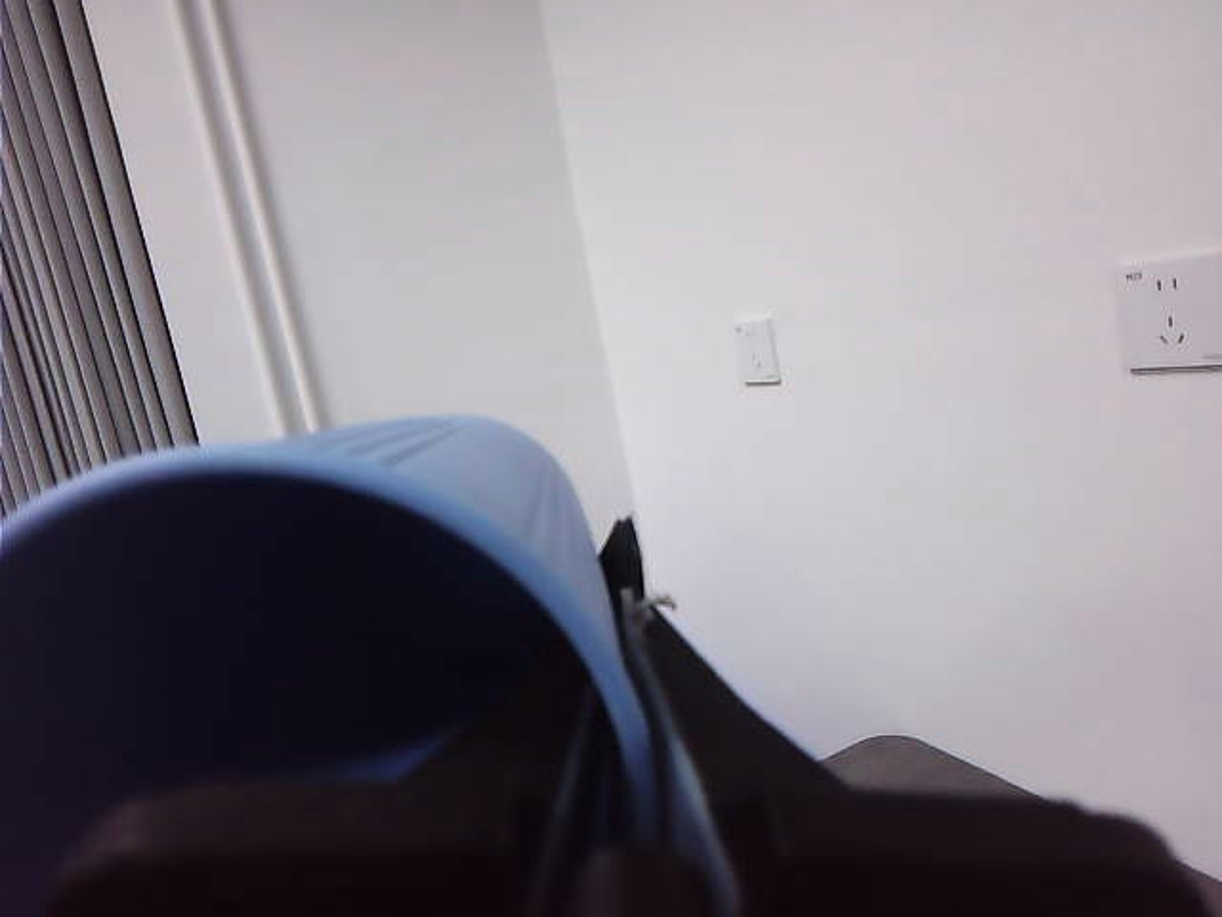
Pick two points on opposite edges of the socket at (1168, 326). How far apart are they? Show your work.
Actual size ~ 9.1 cm
Endpoints: (1168, 256), (1168, 373)
Size in pixels = 373 - 256 = 117 px
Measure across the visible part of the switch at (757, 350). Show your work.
Actual size ~ 8.9 cm
Endpoints: (753, 315), (761, 384)
Size in pixels = sqrt((761 - 753)**2 + (384 - 315)**2) = 69 px
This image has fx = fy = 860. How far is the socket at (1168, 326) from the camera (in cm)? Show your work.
Distance = focal length * actual size / size in pixels = 860 * 9.1 / 117 = 66.9 cm
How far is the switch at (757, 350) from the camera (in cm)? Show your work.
Distance = focal length * actual size / size in pixels = 860 * 8.9 / 69 = 110.9 cm
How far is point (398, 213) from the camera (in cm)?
132.5
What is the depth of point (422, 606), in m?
0.196
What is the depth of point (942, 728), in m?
1.010
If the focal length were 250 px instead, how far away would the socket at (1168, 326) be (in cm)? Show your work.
Distance = focal length * actual size / size in pixels = 250 * 9.1 / 117 = 19.4 cm
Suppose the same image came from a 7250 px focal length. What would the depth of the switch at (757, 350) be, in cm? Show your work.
Distance = focal length * actual size / size in pixels = 7250 * 8.9 / 69 = 935.1 cm
